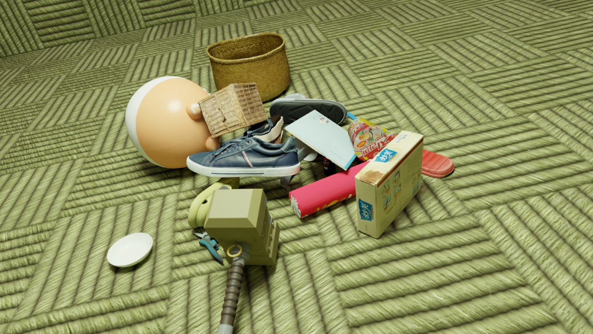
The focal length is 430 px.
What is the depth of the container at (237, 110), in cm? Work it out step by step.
Edge pixels: (203, 117), (260, 97)
Real size across the view ≈ 16.4 cm
Size in pixels = √((260 − 203)² + (117 − 97)²) = 60 px
Distance from the camera = focal length × real size ÷ size in pixels = 430 × 16.4 ÷ 60 = 117.5 cm
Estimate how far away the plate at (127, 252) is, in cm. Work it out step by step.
Edge pixels: (108, 262), (152, 237)
Real size across the view ≈ 11.5 cm
Size in pixels = √((152 − 108)² + (262 − 237)²) = 51 px
Distance from the camera = focal length × real size ÷ size in pixels = 430 × 11.5 ÷ 51 = 97.0 cm
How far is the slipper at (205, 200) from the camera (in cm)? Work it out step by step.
Edge pixels: (237, 177), (191, 227)
Real size across the view ≈ 16.7 cm
Size in pixels = √((237 − 191)² + (227 − 177)²) = 68 px
Distance from the camera = focal length × real size ÷ size in pixels = 430 × 16.7 ÷ 68 = 105.6 cm
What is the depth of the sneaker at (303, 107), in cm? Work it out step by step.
Edge pixels: (270, 108), (346, 108)
Real size across the view ≈ 25.1 cm
Size in pixels = 346 − 270 = 76 px
Distance from the camera = focal length × real size ÷ size in pixels = 430 × 25.1 ÷ 76 = 142.0 cm
